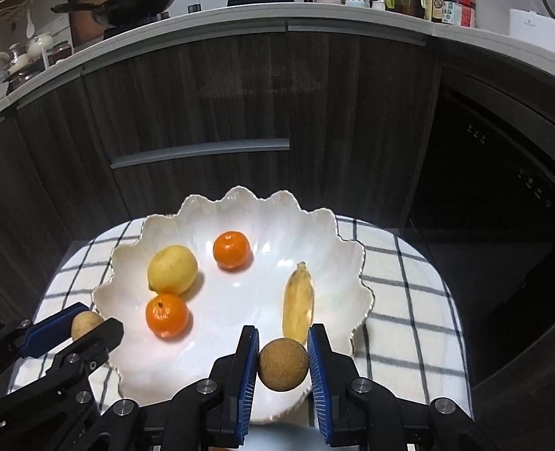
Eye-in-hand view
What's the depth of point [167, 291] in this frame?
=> approx. 28.1 cm
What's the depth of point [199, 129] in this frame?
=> approx. 74.8 cm
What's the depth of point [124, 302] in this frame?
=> approx. 27.3 cm
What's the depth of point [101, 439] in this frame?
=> approx. 4.3 cm
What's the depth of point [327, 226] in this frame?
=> approx. 31.5 cm
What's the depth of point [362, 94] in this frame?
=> approx. 66.7 cm
